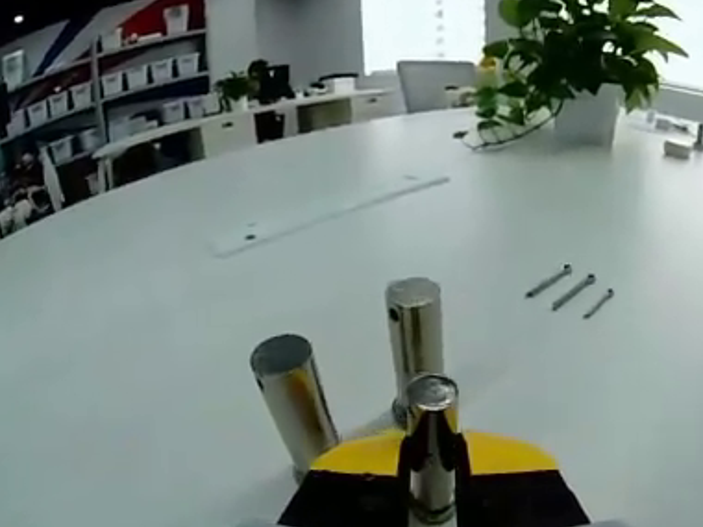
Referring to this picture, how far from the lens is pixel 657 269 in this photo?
0.767 ft

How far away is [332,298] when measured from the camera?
0.263 m

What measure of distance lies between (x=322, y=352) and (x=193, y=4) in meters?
5.853

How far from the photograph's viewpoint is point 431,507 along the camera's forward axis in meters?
0.114

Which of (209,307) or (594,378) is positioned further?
(209,307)

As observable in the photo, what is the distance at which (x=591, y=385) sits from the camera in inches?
6.22

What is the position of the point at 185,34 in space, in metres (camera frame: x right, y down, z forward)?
(-2.292, -2.905, 4.155)

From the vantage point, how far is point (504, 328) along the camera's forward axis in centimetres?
20.9

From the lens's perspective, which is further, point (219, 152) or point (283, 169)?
point (219, 152)

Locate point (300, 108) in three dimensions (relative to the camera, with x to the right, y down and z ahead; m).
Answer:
(-0.579, -1.618, 3.896)

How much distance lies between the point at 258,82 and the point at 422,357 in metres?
3.501

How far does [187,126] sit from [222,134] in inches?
14.43

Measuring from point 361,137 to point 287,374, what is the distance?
2.556ft

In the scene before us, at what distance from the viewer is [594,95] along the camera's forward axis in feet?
1.830

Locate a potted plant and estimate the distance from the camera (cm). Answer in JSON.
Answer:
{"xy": [578, 52], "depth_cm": 55.3}

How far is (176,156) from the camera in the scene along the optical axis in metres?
3.860

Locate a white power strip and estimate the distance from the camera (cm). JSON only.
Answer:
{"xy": [330, 213], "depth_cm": 40.8}

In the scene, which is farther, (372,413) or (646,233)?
(646,233)

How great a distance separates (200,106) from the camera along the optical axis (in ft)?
15.088
